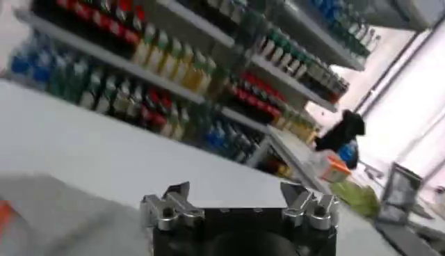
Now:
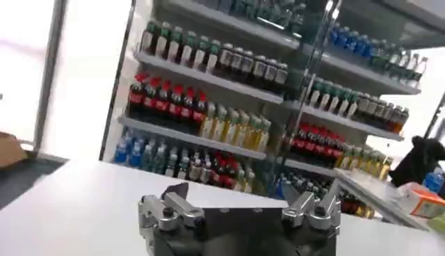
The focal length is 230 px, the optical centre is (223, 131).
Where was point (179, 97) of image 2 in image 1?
[109, 6]
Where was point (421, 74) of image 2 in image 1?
[370, 52]
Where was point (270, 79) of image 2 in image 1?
[225, 14]
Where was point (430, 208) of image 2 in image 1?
[335, 174]
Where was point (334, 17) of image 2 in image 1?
out of view
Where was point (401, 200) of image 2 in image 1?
[315, 164]
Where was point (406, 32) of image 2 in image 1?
[372, 2]
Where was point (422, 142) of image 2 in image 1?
[350, 116]
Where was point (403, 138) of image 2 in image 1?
[337, 110]
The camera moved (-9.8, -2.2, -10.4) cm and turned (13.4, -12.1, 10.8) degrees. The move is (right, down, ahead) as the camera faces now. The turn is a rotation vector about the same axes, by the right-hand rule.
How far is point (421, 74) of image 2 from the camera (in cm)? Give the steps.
Same point in image 1: (370, 52)
Lens distortion: small
With the camera's turn undone = (370, 52) rotated by (-13.4, 12.1, -10.8) degrees = (420, 68)
Parallax in y = 68 - 74 = -6 px, too small to triangulate
Depth by eye ≈ 159.2 cm
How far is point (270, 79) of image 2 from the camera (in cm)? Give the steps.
Same point in image 1: (225, 14)
Lens distortion: small
With the camera's turn undone = (225, 14) rotated by (-13.4, 12.1, -10.8) degrees = (256, 71)
Parallax in x = 256 - 270 = -14 px
Pixels from centre = 256 - 223 = 33 px
Depth = (focal length · move right - pixels from centre · move ahead) / parallax = (230 · (-9.8) - 33 · (-10.4)) / (-14) = (-2254 - (-343.2)) / (-14) = -1910.8 / (-14) = 136.5 cm
